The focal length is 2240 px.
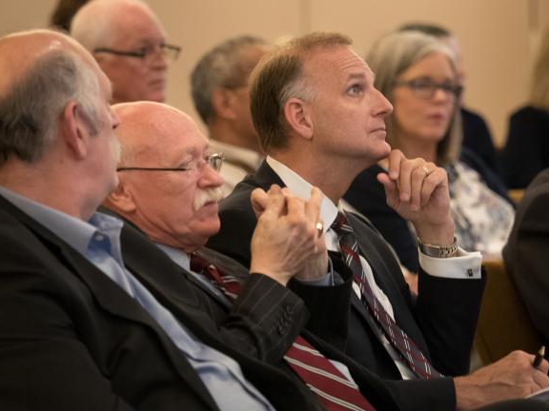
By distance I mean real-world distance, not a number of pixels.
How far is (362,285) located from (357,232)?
1.58 feet

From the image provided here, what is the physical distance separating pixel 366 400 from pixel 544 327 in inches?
69.3

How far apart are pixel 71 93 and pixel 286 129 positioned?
5.88 feet

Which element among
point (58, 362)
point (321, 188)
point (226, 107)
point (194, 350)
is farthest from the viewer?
point (226, 107)

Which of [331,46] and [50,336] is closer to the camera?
[50,336]

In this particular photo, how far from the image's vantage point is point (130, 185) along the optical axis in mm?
4845

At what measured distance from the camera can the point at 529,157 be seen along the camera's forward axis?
11214 millimetres

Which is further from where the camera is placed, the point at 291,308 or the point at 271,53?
the point at 271,53

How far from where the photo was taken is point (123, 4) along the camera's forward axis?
341 inches

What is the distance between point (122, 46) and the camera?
27.9 ft

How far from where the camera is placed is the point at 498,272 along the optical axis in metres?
6.53

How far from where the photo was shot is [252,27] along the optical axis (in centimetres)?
1302

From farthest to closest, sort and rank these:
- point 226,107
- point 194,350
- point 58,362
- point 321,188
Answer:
1. point 226,107
2. point 321,188
3. point 194,350
4. point 58,362

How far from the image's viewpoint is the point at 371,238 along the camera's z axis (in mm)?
5944

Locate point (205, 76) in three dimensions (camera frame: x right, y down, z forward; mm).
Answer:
(-283, -529, 9173)

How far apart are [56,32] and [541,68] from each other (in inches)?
294

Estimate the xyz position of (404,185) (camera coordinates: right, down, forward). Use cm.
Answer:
(32, -5, 558)

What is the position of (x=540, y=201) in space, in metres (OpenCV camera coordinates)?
(0.77, -0.01, 6.46)

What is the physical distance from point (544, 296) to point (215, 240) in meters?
1.36

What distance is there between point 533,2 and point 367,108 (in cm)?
1039

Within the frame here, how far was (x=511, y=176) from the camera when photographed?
11.4 meters

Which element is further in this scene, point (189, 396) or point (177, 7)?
point (177, 7)

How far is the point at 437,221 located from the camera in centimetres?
566
